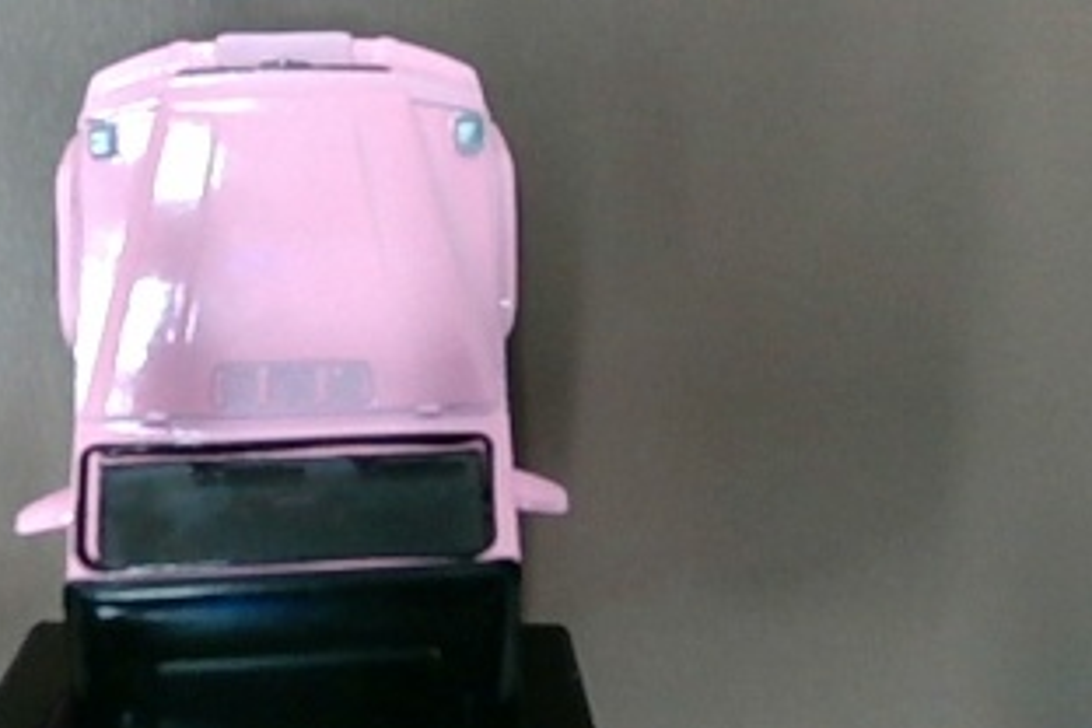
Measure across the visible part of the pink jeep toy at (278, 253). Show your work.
Actual span ≈ 5.3 cm
Edges: (269, 38), (293, 569)
Apparent span = √((293 − 269)² + (569 − 38)²) = 532 px
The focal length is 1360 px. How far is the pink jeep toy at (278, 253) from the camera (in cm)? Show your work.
Depth = focal length × actual span / apparent span = 1360 × 5.3 / 532 = 13.5 cm
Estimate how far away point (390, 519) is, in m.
0.128
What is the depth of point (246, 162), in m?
0.135
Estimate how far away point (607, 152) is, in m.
0.175
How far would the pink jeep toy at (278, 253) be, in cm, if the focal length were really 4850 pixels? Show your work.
Depth = focal length × actual span / apparent span = 4850 × 5.3 / 532 = 48.3 cm
